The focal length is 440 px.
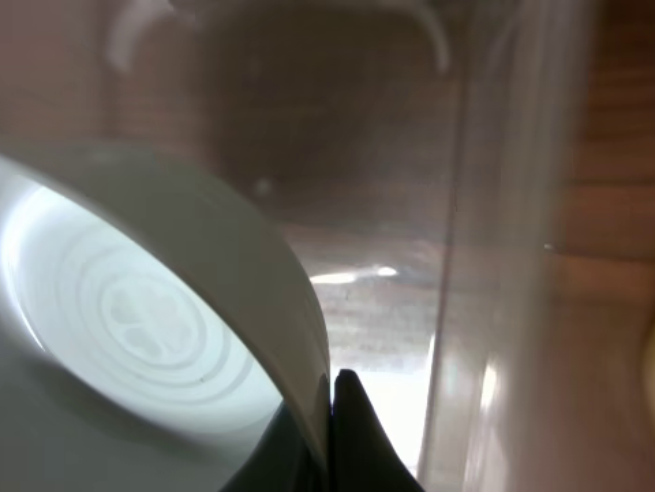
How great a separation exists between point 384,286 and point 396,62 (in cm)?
8.8

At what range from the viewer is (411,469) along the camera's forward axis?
0.676ft

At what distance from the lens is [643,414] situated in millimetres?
176

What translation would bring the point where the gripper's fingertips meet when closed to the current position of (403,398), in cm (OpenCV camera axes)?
(3.5, 3.3, 10.3)

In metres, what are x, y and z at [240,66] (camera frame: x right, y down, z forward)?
(-0.035, -0.072, 0.177)

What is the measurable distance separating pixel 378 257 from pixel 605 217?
84 millimetres

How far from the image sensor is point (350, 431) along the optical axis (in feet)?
0.224

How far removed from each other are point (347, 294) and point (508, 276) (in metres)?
0.065

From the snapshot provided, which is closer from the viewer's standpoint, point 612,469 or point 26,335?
point 26,335

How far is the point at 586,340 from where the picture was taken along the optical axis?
0.571ft

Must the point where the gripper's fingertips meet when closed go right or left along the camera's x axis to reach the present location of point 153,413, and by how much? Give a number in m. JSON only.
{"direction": "left", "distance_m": 0.054}

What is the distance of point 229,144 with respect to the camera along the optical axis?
0.610 ft

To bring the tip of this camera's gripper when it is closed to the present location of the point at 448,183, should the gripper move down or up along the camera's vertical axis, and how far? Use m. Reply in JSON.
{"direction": "up", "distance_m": 0.058}

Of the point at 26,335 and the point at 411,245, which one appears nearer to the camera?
the point at 26,335

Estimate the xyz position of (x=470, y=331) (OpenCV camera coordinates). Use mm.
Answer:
(59, 35, 184)

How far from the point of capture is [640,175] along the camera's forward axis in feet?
0.509

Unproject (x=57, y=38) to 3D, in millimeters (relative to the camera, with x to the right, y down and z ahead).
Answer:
(-119, -91, 192)

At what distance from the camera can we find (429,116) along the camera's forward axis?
0.166 m

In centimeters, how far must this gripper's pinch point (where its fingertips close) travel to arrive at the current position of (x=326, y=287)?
9.9

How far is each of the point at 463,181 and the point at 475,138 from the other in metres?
0.016

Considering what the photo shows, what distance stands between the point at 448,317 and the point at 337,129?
8.9 centimetres

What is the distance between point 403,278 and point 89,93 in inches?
6.32

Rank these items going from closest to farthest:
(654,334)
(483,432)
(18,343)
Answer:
1. (18,343)
2. (654,334)
3. (483,432)

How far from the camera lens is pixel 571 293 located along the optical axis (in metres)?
0.171

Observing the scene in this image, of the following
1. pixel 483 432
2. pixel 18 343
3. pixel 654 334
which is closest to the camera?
pixel 18 343

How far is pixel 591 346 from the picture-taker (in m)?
0.174

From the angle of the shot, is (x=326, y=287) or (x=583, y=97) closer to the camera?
(x=583, y=97)
